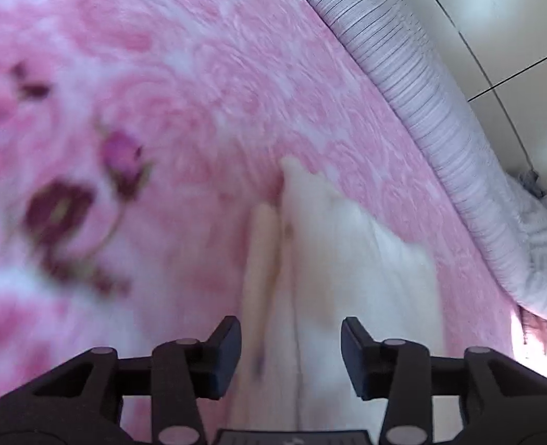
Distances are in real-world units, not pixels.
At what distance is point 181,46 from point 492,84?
2.081 meters

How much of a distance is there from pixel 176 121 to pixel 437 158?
0.650 metres

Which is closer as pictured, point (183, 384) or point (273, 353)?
point (183, 384)

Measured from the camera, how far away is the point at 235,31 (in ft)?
1.342

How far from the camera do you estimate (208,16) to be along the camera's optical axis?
374 mm

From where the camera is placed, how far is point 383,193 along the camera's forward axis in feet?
1.756

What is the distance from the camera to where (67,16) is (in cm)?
21.6

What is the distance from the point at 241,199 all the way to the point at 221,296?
0.085 m

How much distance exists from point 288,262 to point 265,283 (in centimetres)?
3.1

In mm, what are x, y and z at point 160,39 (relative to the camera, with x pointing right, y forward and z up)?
(-97, 290, 155)

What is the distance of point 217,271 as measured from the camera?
0.788 ft

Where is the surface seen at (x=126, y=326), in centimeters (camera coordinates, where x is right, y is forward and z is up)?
(-7.2, 17.5, -5.0)

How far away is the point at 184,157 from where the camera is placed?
259mm

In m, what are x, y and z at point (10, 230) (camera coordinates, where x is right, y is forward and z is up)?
(-0.119, 0.144, -0.003)

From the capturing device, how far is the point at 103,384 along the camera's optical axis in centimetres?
7.7

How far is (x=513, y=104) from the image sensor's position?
5.957ft

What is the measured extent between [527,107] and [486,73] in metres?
0.321

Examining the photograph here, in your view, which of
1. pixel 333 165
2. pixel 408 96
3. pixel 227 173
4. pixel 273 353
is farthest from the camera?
pixel 408 96

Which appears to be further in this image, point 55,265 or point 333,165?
point 333,165

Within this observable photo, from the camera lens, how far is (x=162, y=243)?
0.708 feet

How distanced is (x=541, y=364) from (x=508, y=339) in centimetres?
22.7

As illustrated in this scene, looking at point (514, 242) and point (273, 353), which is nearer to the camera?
point (273, 353)

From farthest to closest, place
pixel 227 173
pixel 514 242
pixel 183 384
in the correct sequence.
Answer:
pixel 514 242 → pixel 227 173 → pixel 183 384
